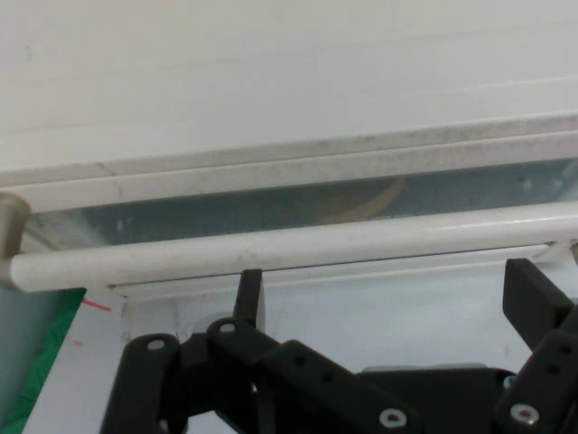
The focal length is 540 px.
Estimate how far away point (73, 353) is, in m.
0.577
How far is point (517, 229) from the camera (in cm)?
30.2
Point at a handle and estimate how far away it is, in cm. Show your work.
Position in the image: (290, 245)
Endpoints: (292, 229), (296, 267)
Apparent span = sqrt((296 - 292)^2 + (267 - 229)^2) = 38 px
Real span ≈ 2.1 cm
Distance from the camera = focal length * real span / apparent span = 540 * 2.1 / 38 = 29.8 cm
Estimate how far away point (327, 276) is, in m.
0.573
